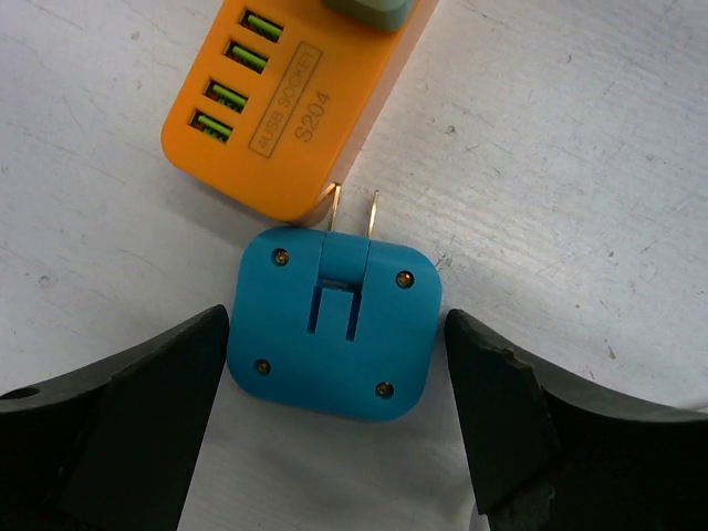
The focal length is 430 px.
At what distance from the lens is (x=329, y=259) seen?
0.447ft

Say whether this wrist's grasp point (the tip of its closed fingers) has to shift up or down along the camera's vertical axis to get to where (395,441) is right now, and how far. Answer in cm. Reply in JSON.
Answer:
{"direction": "down", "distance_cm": 4.4}

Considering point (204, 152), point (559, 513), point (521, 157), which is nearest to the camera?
point (559, 513)

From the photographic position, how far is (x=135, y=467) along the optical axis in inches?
3.51

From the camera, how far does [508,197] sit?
0.485ft

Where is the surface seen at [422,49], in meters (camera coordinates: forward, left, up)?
(0.146, -0.023, 0.076)

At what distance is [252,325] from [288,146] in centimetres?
5.7

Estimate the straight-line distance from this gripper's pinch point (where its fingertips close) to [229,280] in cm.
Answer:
4.0

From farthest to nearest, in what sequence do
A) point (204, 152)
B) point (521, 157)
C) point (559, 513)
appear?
point (521, 157) > point (204, 152) > point (559, 513)

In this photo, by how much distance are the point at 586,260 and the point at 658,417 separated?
101mm

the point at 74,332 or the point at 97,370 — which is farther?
the point at 74,332

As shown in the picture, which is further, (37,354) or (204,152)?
(37,354)

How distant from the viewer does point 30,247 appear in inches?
6.14

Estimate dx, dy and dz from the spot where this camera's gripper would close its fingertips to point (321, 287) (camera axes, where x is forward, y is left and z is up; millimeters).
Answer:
(-10, 4, 12)

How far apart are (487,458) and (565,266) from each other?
0.075 m

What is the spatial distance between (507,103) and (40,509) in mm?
159

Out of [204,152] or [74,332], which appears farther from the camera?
[74,332]

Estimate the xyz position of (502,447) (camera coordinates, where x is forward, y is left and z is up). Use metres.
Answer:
(0.096, -0.033, -0.039)

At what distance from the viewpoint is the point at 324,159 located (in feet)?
0.392

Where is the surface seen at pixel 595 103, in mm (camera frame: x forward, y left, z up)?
(145, -82, 57)

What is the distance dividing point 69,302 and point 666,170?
215 millimetres

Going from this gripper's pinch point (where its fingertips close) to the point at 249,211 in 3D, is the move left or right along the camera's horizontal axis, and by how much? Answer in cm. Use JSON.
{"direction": "left", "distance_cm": 3.1}

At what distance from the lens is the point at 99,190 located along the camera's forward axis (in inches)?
6.06

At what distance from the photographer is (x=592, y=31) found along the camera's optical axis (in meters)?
0.144

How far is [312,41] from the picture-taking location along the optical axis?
11.8 centimetres

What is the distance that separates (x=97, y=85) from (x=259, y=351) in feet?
0.362

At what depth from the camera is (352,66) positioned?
118 millimetres
